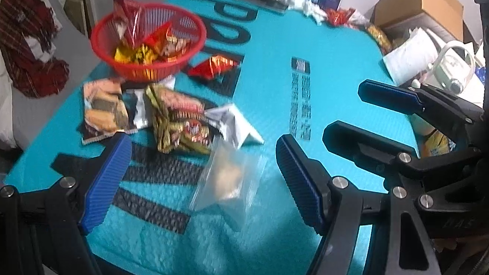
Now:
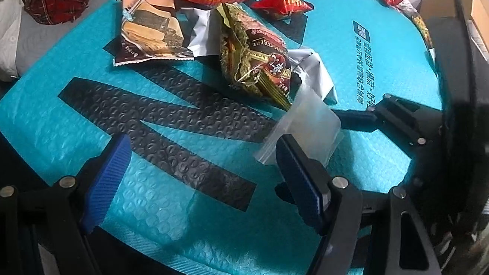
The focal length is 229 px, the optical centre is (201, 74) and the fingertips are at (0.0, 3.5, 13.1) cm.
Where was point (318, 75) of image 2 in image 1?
[235, 126]
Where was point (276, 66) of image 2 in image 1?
[193, 129]
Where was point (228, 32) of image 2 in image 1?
[156, 109]
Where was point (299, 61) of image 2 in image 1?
[220, 117]
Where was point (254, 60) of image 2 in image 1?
[172, 130]
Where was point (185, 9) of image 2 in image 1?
[129, 91]
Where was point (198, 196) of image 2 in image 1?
[147, 225]
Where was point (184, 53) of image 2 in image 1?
[129, 128]
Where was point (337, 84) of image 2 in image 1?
[266, 126]
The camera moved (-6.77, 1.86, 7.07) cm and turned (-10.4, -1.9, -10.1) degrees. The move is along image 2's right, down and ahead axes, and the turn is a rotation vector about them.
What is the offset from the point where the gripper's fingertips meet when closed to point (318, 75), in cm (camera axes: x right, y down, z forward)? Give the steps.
Same point in image 1: (235, 126)
Lens distortion: too large to triangulate
Estimated depth ~ 19.2 cm
Right of the camera ~ 10.7 cm
Down from the camera ~ 0.0 cm
Offset = (right, down, depth) - fingertips = (10.7, 0.0, 19.2) - (0.0, 3.5, 13.1) = (10.7, -3.5, 6.1) cm
Would the fingertips close on that exact spot? no
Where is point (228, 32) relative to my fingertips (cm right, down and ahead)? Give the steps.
Same point in image 1: (156, 109)
Lens distortion: small
With the camera's turn undone = (156, 109) rotated by (10.4, 1.9, 10.1) degrees = (162, 60)
Parallax in x = 162 - 228 = -66 px
Pixels from centre = 162 - 201 = -39 px
Depth = (focal length * move right - pixels from centre * move ahead) / parallax = (229 * (-6.77) - (-39) * 7.07) / (-66) = (-1550.33 - (-275.73)) / (-66) = -1274.6 / (-66) = 19.3 cm
Right of the camera = (x - centre x) * depth / focal length = (228 - 201) * 19.3 / 229 = 2.3 cm
Down from the camera = (y - centre y) * depth / focal length = (32 - 74) * 19.3 / 229 = -3.5 cm
Offset = (right, down, depth) - fingertips = (2.3, -3.5, 19.3) - (0.0, 3.5, 13.1) = (2.3, -7.0, 6.2) cm
Would the fingertips close on that exact spot? no
